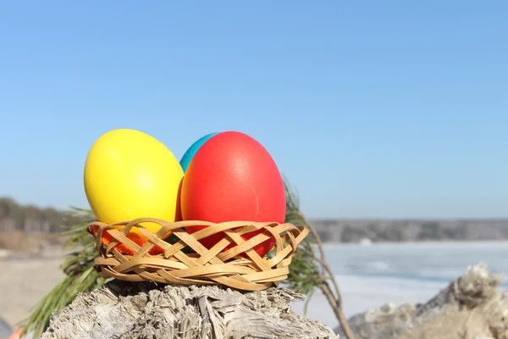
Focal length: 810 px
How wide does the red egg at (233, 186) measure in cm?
about 4.6 centimeters

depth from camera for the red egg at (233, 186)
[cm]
about 33.3 centimeters

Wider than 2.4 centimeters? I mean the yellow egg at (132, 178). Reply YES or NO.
YES

